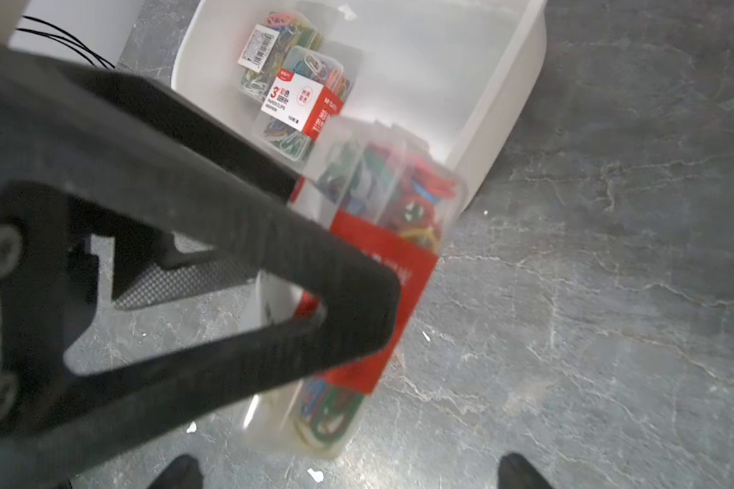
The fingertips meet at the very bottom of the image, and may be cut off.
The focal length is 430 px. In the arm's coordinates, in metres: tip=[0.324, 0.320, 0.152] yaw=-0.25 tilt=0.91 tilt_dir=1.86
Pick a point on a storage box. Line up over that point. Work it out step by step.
Storage box: pixel (534, 6)
Where the gripper would land: (515, 408)
Gap right in the image ≈ 0.039 m
Gap up in the image ≈ 0.152 m
Image right, in the arm's axes = (cos(yaw), sin(yaw)) = (cos(-0.25), sin(-0.25)) = (0.969, -0.247)
Image up, in the arm's axes = (-sin(yaw), cos(yaw)) = (0.247, 0.969)
Move = gap right · image right + gap up · image up = 0.039 · (0.969, -0.247) + 0.152 · (0.247, 0.969) = (0.075, 0.138) m
Goal = tip + move = (0.324, 0.320) + (0.075, 0.138) = (0.399, 0.458) m
Distance to move = √(0.075² + 0.138²) = 0.157 m
Lined up already (within 0.02 m)? 0.157 ≥ 0.02, so no
